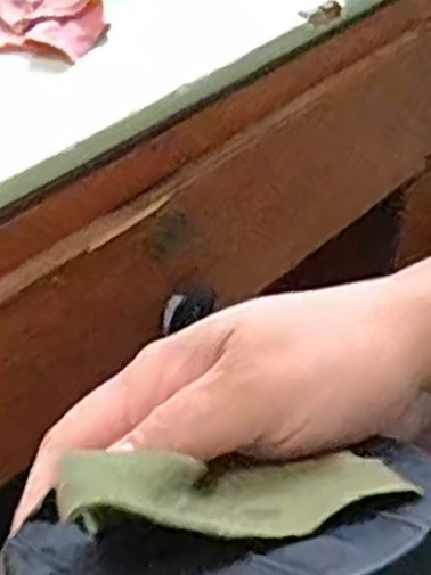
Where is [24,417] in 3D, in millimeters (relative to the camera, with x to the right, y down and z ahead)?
(-97, 65, 464)

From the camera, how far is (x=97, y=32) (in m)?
0.449

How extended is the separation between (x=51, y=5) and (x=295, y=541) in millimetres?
330

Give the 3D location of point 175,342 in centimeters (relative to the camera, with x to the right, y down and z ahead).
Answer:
(-1.3, 1.7, 28.6)

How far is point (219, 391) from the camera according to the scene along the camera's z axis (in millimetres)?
264

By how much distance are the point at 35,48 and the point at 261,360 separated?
23.8cm

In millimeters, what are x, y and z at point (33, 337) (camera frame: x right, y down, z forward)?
(-90, 25, 452)

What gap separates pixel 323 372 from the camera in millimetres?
270

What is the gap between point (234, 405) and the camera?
0.264 m

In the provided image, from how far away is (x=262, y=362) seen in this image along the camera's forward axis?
266mm

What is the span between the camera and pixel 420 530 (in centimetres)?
21.8

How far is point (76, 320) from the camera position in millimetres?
460

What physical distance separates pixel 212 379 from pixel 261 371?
0.014 metres

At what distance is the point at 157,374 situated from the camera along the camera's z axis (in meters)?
0.286

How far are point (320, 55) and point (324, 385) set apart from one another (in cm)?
32.0

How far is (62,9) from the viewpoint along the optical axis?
451 millimetres
